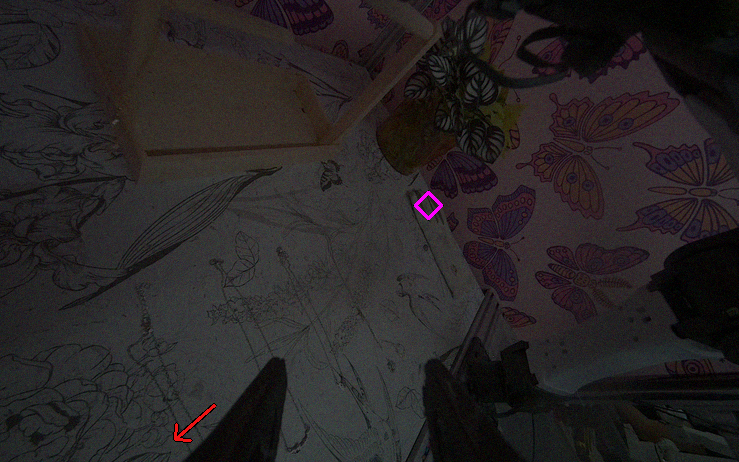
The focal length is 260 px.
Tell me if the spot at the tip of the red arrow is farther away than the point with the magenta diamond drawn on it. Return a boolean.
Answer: False
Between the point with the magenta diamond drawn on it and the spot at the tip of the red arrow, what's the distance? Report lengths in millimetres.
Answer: 594 millimeters
